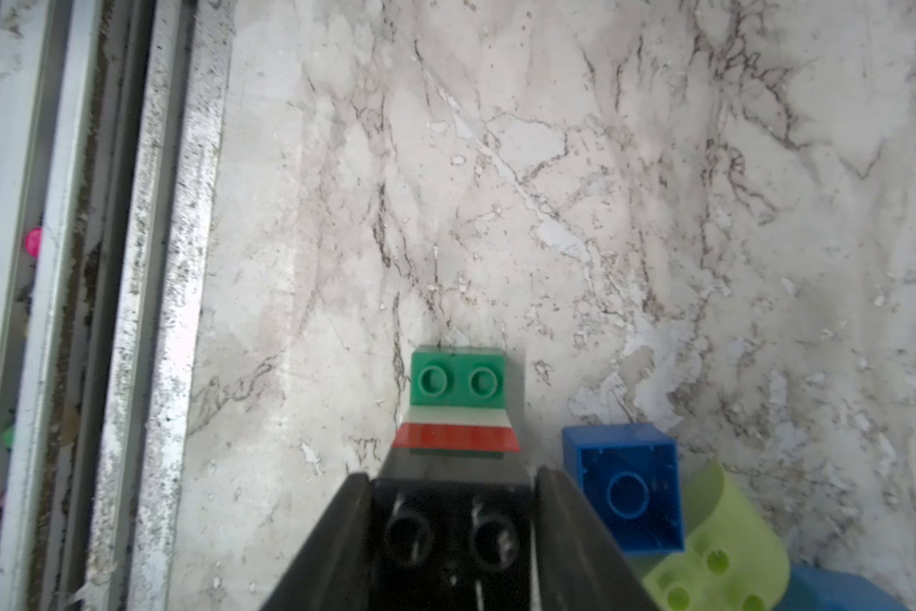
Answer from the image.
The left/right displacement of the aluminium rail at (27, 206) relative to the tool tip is 0.167 meters to the left.
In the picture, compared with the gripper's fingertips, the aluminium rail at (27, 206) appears higher.
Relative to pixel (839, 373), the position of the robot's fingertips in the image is lower.
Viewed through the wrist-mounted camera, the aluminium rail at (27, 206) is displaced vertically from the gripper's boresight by 0.028 meters up.
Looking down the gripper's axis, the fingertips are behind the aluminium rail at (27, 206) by 0.096 meters.
